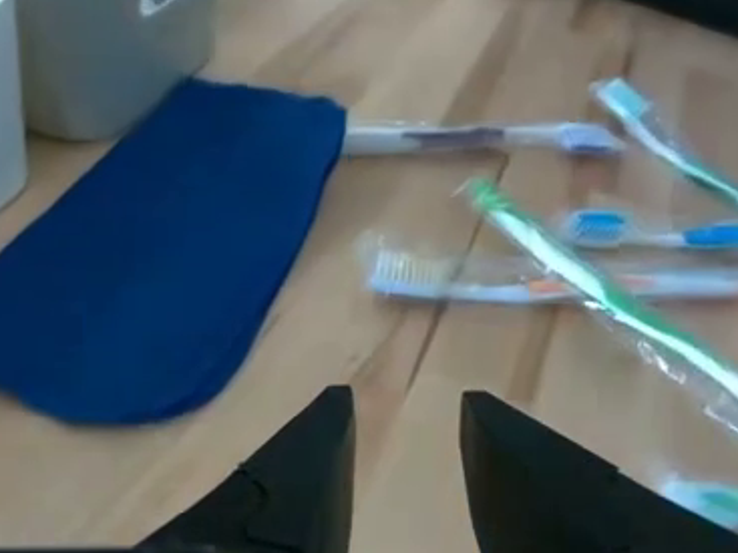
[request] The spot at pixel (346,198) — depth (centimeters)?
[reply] 30.0
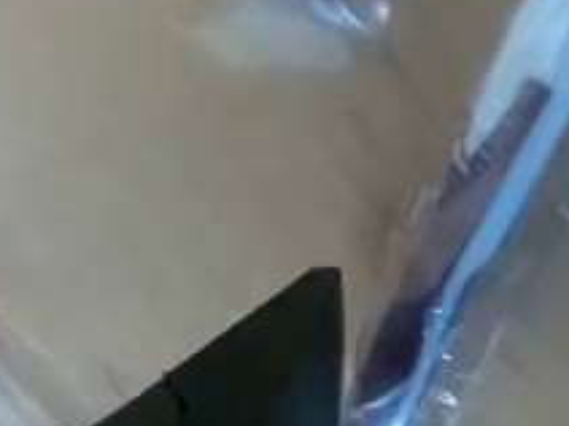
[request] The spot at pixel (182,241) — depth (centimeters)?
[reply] 10.9
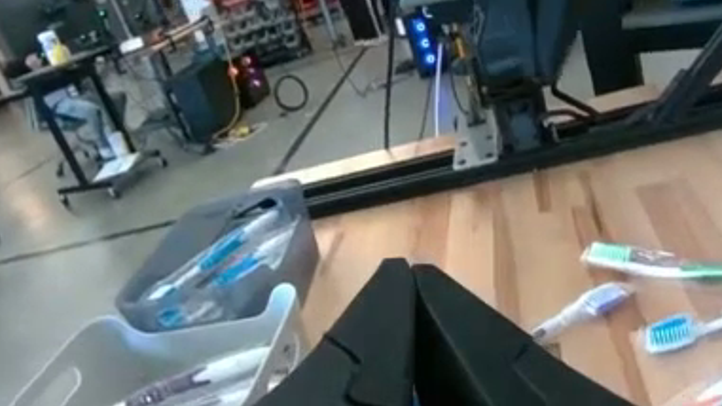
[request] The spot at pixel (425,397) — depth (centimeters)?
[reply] 9.0
